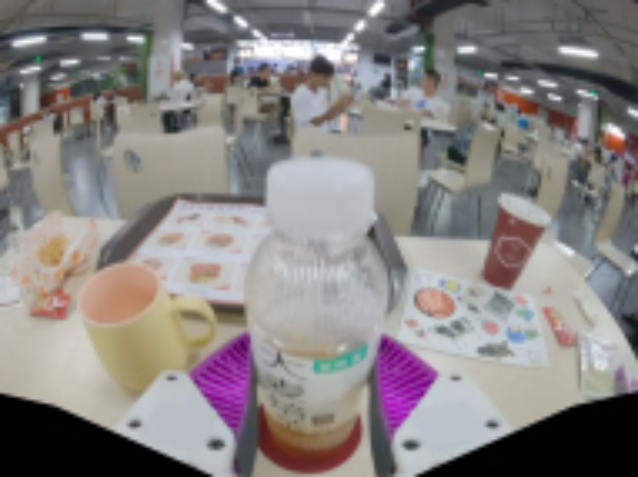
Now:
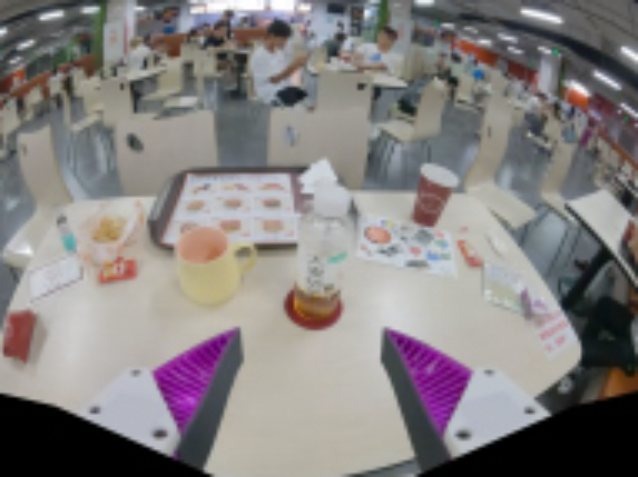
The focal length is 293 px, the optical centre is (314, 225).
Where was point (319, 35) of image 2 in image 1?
[365, 85]
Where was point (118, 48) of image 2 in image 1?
[163, 82]
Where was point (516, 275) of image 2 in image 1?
[609, 348]
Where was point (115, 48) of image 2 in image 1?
[160, 81]
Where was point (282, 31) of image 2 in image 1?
[324, 69]
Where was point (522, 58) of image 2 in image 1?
[562, 105]
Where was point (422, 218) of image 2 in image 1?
[497, 276]
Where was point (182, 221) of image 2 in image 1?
[145, 256]
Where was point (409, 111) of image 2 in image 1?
[458, 160]
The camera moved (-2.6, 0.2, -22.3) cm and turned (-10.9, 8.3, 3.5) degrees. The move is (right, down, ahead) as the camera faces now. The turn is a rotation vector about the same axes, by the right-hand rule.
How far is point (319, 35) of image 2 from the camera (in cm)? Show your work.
Same point in image 1: (365, 85)
Lens distortion: too large to triangulate
Estimated depth ≈ 646.9 cm
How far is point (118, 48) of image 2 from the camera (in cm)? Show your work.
Same point in image 1: (163, 82)
Lens distortion: too large to triangulate
Estimated depth ≈ 447.7 cm
